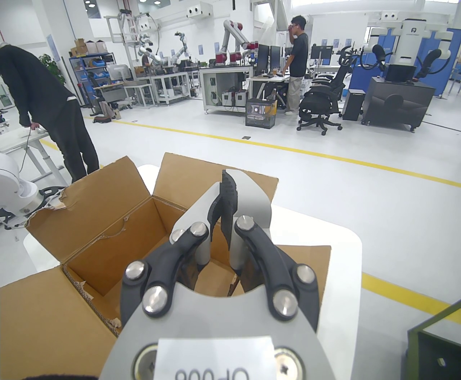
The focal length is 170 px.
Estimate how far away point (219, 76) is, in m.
3.445
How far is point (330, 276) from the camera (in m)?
0.401
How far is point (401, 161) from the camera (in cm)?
190.5
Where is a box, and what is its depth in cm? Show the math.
Position in the image: (261, 111)
Endpoints: (246, 112), (275, 114)
Span in the image = √((275 - 246)² + (114 - 112)²) = 29 px
Physical span ≈ 50.2 cm
Depth = focal length × physical span / span in the image = 170 × 50.2 / 29 = 294.3 cm
